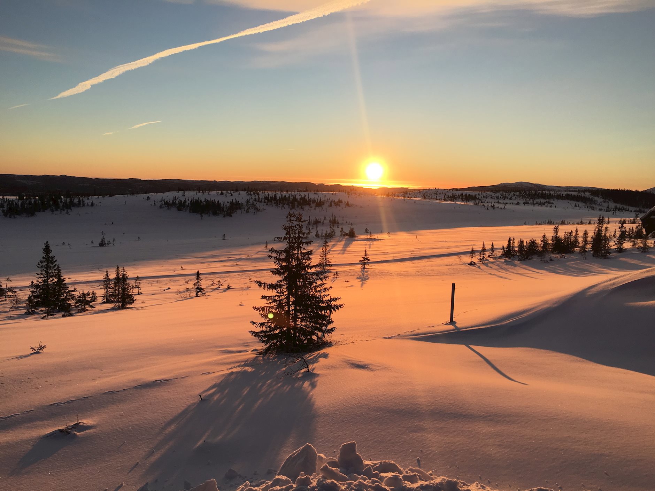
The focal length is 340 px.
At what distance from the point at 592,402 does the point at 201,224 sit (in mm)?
54453

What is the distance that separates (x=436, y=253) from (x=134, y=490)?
27.4m

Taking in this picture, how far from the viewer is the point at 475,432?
3609 millimetres

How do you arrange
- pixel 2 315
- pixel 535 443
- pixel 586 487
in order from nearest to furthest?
pixel 586 487 → pixel 535 443 → pixel 2 315

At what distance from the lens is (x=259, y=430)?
391 centimetres

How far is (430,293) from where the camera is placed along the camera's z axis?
1399cm

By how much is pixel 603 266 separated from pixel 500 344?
16100 mm

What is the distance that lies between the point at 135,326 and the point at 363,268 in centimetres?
1466

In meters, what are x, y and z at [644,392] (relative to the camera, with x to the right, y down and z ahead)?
(4.20, 1.95, 4.48)

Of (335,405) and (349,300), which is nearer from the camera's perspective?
(335,405)

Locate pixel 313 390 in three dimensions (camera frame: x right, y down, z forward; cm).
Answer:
(-20, 205, 479)

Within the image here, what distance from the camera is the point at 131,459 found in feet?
11.3

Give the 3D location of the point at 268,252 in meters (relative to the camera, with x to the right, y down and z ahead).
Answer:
(-5.69, 0.69, 32.59)

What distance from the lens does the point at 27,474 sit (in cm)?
323

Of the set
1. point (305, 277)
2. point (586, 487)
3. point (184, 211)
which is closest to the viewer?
point (586, 487)

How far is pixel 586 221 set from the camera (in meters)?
51.6

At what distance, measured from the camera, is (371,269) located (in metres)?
22.6

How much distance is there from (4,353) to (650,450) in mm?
10407

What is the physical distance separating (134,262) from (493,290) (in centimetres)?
2664

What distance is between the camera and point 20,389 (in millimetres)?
4938

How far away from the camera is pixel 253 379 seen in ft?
17.6

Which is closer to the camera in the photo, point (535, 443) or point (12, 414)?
point (535, 443)

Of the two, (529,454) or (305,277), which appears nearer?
(529,454)
